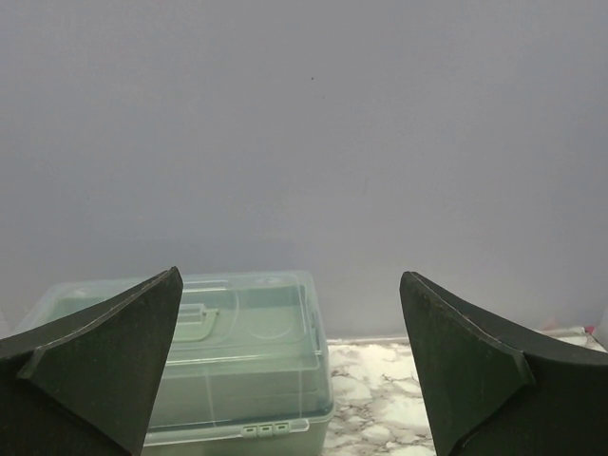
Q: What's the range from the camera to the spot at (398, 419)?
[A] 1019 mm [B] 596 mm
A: B
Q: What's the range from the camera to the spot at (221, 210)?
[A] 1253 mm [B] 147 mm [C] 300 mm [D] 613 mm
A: D
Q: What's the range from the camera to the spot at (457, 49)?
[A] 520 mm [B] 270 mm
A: A
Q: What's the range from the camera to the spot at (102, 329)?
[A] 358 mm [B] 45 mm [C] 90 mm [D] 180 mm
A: C
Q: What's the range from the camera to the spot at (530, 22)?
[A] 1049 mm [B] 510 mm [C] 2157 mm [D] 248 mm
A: B
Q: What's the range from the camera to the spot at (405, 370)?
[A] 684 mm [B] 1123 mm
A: A
